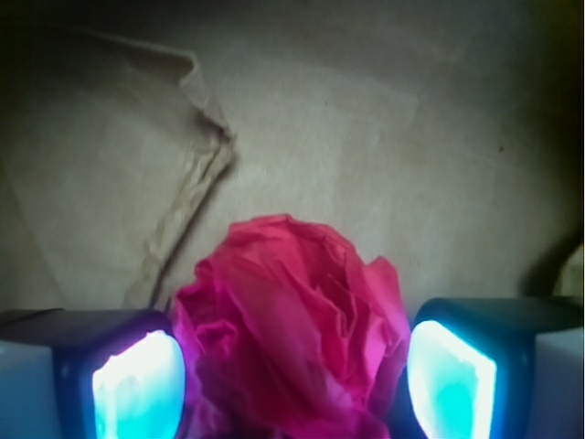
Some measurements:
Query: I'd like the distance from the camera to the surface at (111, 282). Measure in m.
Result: 0.069
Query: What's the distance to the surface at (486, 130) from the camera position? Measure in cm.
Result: 8.9
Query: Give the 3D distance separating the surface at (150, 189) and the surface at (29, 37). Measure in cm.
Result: 5.4
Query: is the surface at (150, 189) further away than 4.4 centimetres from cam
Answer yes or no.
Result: yes
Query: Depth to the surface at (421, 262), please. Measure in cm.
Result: 8.3
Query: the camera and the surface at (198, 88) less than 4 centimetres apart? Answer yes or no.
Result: no
